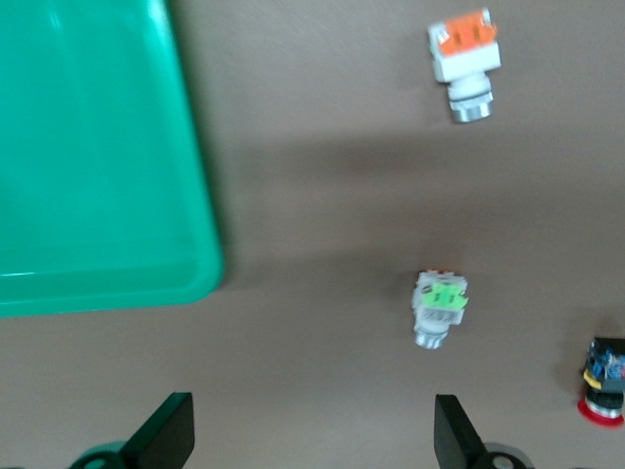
**Question:** Check the distance from my fingertips to the red mushroom cap near (603,418). Use cm. Reply in plain English.
**Answer:** Distance from the fingertips to the red mushroom cap near (603,418): 33.5 cm.

**Question:** Check the distance from my fingertips to the green tray near (107,297). Use cm. Reply in plain English.
**Answer:** Distance from the fingertips to the green tray near (107,297): 24.1 cm.

